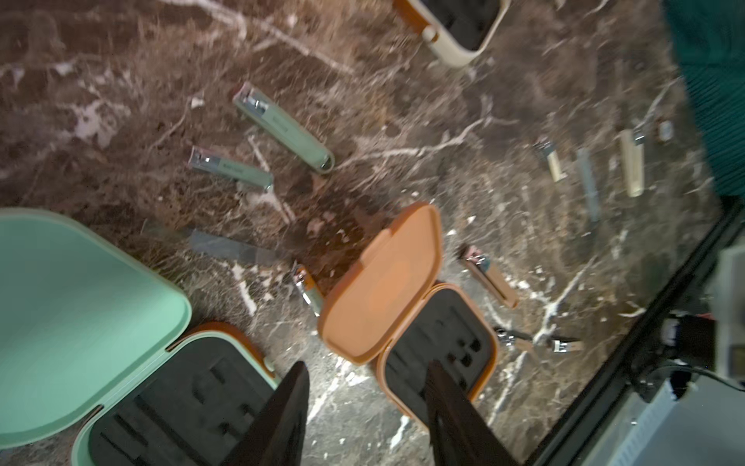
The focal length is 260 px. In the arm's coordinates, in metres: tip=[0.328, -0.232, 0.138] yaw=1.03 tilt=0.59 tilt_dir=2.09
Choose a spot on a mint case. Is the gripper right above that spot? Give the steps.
Mint case: pixel (81, 323)
Spot straight below the gripper: (334, 324)
Gap right in the picture ~ -0.129 m
Gap up in the picture ~ 0.004 m
Picture right, in the arm's axes = (cos(yaw), sin(yaw)) = (cos(1.03), sin(1.03)) = (0.515, 0.857)
Picture up, in the arm's axes = (-sin(yaw), cos(yaw)) = (-0.857, 0.515)
Move = gap right * picture right + gap up * picture up = -0.129 * (0.515, 0.857) + 0.004 * (-0.857, 0.515) = (-0.070, -0.108) m
Goal = tip + move = (0.328, -0.232) + (-0.070, -0.108) = (0.258, -0.340) m
Length of the move = sqrt((-0.070)**2 + (-0.108)**2) = 0.129 m
Lined up (within 0.02 m)? 0.129 >= 0.02, so no
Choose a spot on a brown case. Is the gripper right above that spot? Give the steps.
Brown case: pixel (382, 282)
Spot straight below the gripper: (334, 324)
Gap right in the picture ~ 0.034 m
Gap up in the picture ~ 0.018 m
Picture right, in the arm's axes = (cos(yaw), sin(yaw)) = (cos(1.03), sin(1.03)) = (0.515, 0.857)
Picture up, in the arm's axes = (-sin(yaw), cos(yaw)) = (-0.857, 0.515)
Move = gap right * picture right + gap up * picture up = 0.034 * (0.515, 0.857) + 0.018 * (-0.857, 0.515) = (0.002, 0.038) m
Goal = tip + move = (0.328, -0.232) + (0.002, 0.038) = (0.330, -0.194) m
Length of the move = sqrt(0.002**2 + 0.038**2) = 0.038 m
Lined up (within 0.02 m)? 0.038 >= 0.02, so no
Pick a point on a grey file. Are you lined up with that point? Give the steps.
Grey file: pixel (588, 181)
Spot straight below the gripper: (334, 324)
Gap right in the picture ~ 0.348 m
Gap up in the picture ~ 0.113 m
Picture right, in the arm's axes = (cos(yaw), sin(yaw)) = (cos(1.03), sin(1.03)) = (0.515, 0.857)
Picture up, in the arm's axes = (-sin(yaw), cos(yaw)) = (-0.857, 0.515)
Move = gap right * picture right + gap up * picture up = 0.348 * (0.515, 0.857) + 0.113 * (-0.857, 0.515) = (0.082, 0.356) m
Goal = tip + move = (0.328, -0.232) + (0.082, 0.356) = (0.410, 0.124) m
Length of the move = sqrt(0.082**2 + 0.356**2) = 0.365 m
Lined up (within 0.02 m)? 0.365 >= 0.02, so no
